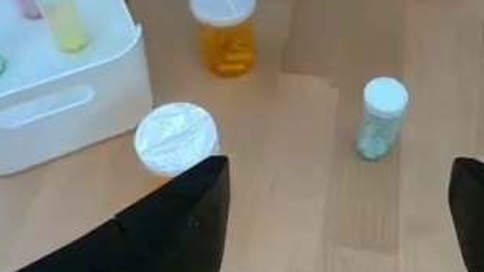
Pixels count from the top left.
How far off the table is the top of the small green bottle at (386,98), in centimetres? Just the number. 6.2
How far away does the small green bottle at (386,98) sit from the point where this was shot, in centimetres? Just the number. 31.0
